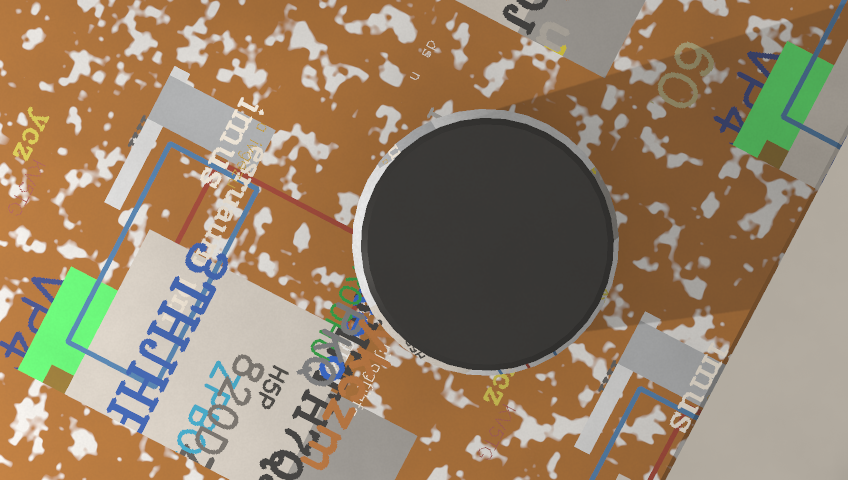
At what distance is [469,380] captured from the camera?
71.2cm

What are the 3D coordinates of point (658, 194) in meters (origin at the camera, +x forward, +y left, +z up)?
(0.710, -0.086, 0.017)

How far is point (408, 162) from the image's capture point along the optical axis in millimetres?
581

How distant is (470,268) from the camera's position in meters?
0.582

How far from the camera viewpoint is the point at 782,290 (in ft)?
5.149

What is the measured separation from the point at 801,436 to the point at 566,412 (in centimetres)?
90.2

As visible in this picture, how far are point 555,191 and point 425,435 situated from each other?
0.162 metres

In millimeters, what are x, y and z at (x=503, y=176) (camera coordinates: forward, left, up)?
(581, -24, 19)

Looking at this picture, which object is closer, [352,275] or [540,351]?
[540,351]

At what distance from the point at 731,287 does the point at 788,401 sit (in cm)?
88.7

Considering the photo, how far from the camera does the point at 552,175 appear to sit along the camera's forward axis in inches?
22.87

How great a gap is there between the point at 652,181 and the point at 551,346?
0.478ft

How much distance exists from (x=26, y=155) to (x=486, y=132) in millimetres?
209

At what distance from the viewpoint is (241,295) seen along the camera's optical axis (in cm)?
71.2

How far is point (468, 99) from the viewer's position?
70.9 cm

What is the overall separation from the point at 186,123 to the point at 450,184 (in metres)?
0.162

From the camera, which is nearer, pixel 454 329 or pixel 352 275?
pixel 454 329

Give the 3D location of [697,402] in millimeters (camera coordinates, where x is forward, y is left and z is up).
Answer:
(713, -100, -60)

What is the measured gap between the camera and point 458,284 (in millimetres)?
582

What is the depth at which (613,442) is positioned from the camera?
0.713 meters
